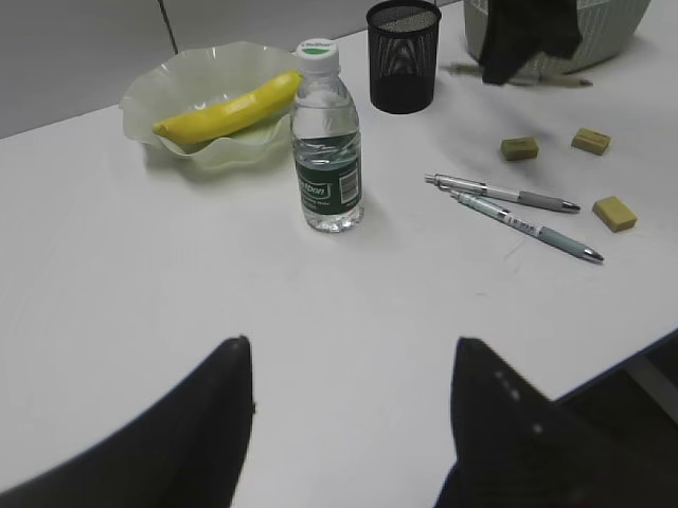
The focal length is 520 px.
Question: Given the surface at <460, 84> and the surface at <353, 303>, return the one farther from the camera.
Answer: The surface at <460, 84>.

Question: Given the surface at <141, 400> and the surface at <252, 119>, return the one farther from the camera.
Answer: The surface at <252, 119>.

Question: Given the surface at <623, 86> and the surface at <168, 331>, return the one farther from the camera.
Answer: The surface at <623, 86>.

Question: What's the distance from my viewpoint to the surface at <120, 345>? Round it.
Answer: 42 centimetres.

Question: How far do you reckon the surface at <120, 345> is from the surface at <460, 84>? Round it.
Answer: 49 centimetres.

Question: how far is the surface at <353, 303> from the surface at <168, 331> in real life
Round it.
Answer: 15 centimetres.

